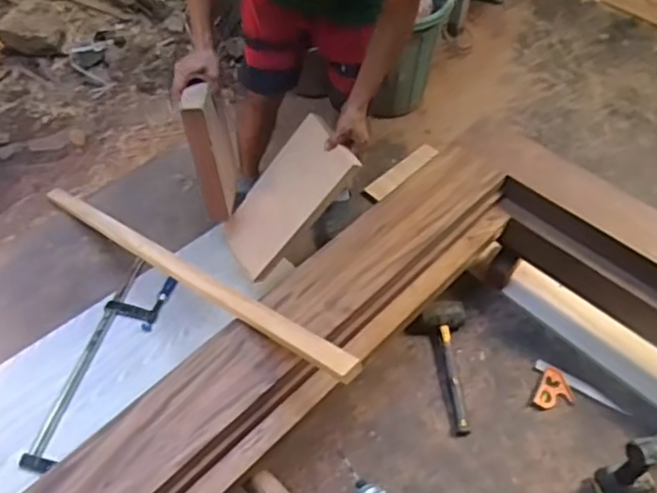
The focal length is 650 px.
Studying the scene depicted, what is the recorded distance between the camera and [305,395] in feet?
4.517

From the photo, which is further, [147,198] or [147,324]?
[147,198]

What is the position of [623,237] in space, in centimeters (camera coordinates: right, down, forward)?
(70.5, -2.2, 157.9)

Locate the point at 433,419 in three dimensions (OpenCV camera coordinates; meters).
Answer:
(0.263, 0.432, 1.629)

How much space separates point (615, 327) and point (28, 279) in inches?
65.25

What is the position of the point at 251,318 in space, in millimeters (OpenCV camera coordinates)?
(-162, 152, 1362)

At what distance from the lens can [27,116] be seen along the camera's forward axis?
8.661ft

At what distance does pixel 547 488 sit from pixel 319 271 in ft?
2.445

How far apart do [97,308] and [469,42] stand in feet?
5.921

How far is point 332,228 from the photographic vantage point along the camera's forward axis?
6.419 feet

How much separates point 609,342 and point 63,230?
1.635m

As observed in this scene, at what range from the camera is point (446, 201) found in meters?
1.588

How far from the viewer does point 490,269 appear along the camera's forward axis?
6.152ft

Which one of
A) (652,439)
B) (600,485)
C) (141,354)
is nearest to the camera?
(652,439)

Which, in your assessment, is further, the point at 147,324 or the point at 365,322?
the point at 147,324

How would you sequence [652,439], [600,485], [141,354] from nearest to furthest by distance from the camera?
[652,439] < [600,485] < [141,354]

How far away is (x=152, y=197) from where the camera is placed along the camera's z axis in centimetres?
210.8

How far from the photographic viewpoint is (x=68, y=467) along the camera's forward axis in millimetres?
1236

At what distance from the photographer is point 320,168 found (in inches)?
61.79

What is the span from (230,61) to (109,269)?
1.139m

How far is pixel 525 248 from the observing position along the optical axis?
1.803m

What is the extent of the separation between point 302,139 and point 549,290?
0.834 metres

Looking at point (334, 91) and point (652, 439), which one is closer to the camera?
point (652, 439)
